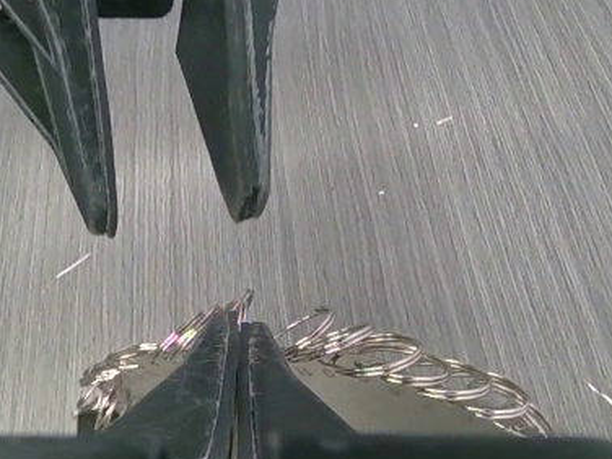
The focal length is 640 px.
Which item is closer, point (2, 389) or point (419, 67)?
point (2, 389)

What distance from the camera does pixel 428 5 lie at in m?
0.462

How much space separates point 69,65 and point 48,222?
0.275 m

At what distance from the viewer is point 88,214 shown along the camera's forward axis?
0.463 ft

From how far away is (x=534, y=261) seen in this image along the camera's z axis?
352mm

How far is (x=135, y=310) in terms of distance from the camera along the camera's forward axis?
348mm

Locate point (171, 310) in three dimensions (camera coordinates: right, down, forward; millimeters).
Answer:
(-75, 45, 347)

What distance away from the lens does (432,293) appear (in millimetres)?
345

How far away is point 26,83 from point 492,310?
0.256m

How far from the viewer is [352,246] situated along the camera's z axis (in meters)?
0.362

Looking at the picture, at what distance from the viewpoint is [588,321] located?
332 millimetres

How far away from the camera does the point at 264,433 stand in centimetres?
7.9

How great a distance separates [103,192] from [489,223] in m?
0.270

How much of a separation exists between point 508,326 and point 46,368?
24.5 cm

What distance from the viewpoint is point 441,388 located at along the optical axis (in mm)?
316

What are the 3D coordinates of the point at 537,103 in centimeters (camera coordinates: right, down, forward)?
(14.2, -7.7, 41.0)

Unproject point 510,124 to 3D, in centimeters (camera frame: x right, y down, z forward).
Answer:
(12.3, -6.3, 40.2)

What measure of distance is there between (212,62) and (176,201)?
232 mm

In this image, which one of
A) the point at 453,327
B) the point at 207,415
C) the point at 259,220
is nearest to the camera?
the point at 207,415

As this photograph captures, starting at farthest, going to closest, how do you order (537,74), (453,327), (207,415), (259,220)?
(537,74) → (259,220) → (453,327) → (207,415)

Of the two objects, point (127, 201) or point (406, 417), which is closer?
point (406, 417)

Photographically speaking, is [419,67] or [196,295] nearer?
[196,295]

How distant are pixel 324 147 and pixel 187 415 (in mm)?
326
